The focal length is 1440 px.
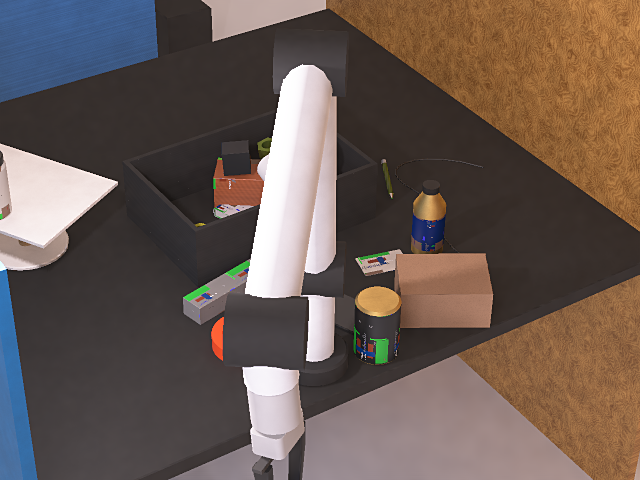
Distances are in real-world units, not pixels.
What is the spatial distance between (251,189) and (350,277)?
0.875 ft

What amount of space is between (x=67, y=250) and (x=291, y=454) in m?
0.891

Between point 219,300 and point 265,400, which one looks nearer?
point 265,400

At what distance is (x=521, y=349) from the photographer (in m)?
3.103

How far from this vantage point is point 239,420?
7.283ft

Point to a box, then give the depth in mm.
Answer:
(443,290), 2373 mm

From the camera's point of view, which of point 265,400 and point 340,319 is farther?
point 340,319

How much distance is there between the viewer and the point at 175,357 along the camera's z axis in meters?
2.338

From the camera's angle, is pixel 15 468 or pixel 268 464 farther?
pixel 15 468

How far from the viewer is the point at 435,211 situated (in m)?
2.507

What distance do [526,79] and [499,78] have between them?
8.7cm

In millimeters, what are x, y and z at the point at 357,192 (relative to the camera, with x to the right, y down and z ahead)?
(68, -86, 2599)

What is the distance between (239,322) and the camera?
1.642 m

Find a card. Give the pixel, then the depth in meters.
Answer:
(378, 262), 2.550 meters

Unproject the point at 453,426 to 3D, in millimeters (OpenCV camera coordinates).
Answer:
(293, 409, 3152)

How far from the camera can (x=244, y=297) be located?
5.464 feet

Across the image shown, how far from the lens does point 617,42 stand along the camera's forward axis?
252.5cm

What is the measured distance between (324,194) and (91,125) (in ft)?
3.318

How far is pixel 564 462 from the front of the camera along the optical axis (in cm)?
306.6
